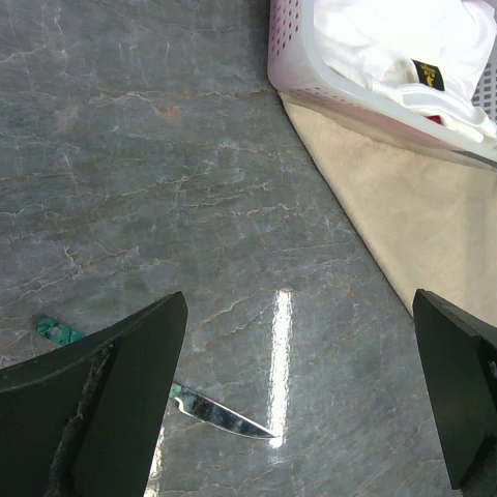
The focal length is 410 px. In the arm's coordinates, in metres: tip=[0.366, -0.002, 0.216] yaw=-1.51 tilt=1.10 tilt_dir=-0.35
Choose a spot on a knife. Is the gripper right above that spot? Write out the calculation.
Knife: pixel (195, 404)
Going straight down, the gripper lands at: (136, 291)
Gap right in the picture ≈ 0.050 m
Gap up in the picture ≈ -0.094 m
Picture right, in the arm's axes = (cos(yaw), sin(yaw)) = (cos(-1.51), sin(-1.51)) = (0.061, -0.998)
Picture up, in the arm's axes = (-sin(yaw), cos(yaw)) = (0.998, 0.061)
Move = gap right × picture right + gap up × picture up = 0.050 × (0.061, -0.998) + (-0.094) × (0.998, 0.061) = (-0.091, -0.056) m
New position = tip + move = (0.366, -0.002) + (-0.091, -0.056) = (0.275, -0.058) m
Distance to move = √((-0.091)² + (-0.056)²) = 0.107 m
Lined up (within 0.02 m)? 0.107 ≥ 0.02, so no
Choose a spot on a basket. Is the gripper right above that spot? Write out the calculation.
Basket: pixel (298, 71)
Going straight down, the gripper lands at: (136, 291)
Gap right in the picture ≈ 0.102 m
Gap up in the picture ≈ 0.179 m
Picture right, in the arm's axes = (cos(yaw), sin(yaw)) = (cos(-1.51), sin(-1.51)) = (0.061, -0.998)
Picture up, in the arm's axes = (-sin(yaw), cos(yaw)) = (0.998, 0.061)
Move = gap right × picture right + gap up × picture up = 0.102 × (0.061, -0.998) + 0.179 × (0.998, 0.061) = (0.185, -0.091) m
New position = tip + move = (0.366, -0.002) + (0.185, -0.091) = (0.551, -0.093) m
Distance to move = √(0.185² + (-0.091)²) = 0.206 m
Lined up (within 0.02 m)? 0.206 ≥ 0.02, so no
